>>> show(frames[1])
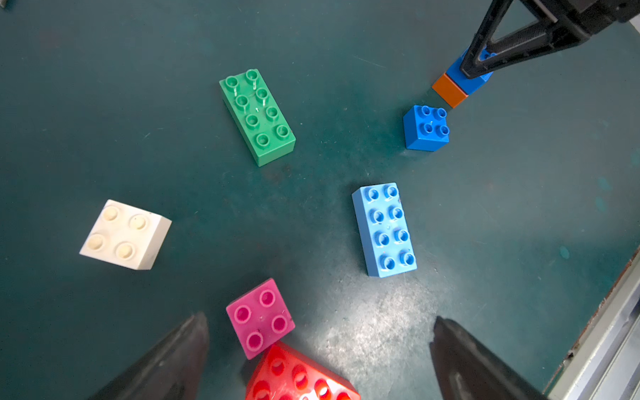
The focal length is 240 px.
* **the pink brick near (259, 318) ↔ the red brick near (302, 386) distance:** 4.3 cm.
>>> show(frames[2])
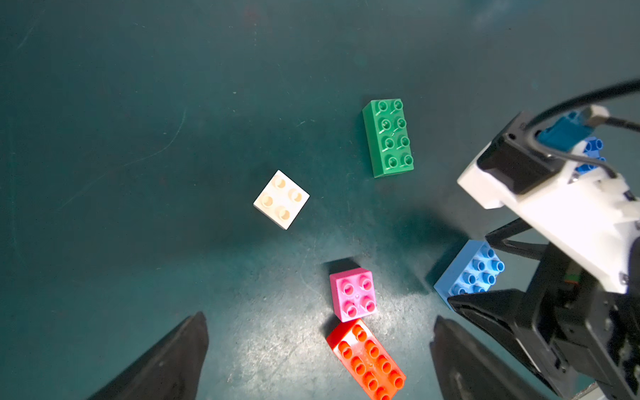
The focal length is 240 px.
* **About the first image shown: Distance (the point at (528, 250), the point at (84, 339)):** 34.1 cm.
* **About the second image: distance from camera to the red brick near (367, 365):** 18.8 cm.
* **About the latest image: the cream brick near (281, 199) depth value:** 18.5 cm.
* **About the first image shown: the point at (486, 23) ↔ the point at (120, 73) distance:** 28.0 cm.
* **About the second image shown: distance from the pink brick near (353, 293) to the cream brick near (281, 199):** 9.0 cm.
